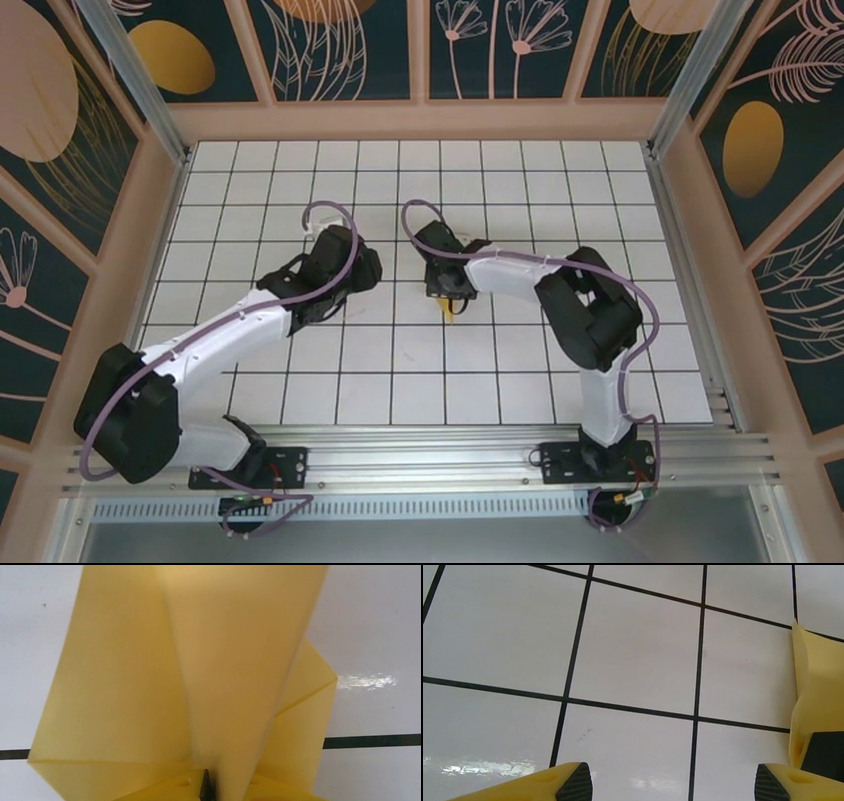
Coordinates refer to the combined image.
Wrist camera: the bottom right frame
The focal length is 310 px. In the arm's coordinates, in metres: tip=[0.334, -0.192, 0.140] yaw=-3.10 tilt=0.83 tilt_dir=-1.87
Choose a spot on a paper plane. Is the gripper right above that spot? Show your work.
Paper plane: at (826, 683)
Going straight down, the gripper lands at: (607, 769)
Gap right in the image ≈ 0.197 m
Gap up in the image ≈ 0.077 m
Image right, in the arm's axes = (cos(yaw), sin(yaw)) = (cos(-3.10), sin(-3.10)) = (-0.999, -0.042)
Image up, in the arm's axes = (-sin(yaw), cos(yaw)) = (0.042, -0.999)
Move = gap right × image right + gap up × image up = 0.197 × (-0.999, -0.042) + 0.077 × (0.042, -0.999) = (-0.194, -0.085) m
Goal = tip + move = (0.334, -0.192) + (-0.194, -0.085) = (0.140, -0.277) m
Distance to move = √((-0.194)² + (-0.085)²) = 0.212 m
Lined up (within 0.02 m)? 0.212 ≥ 0.02, so no
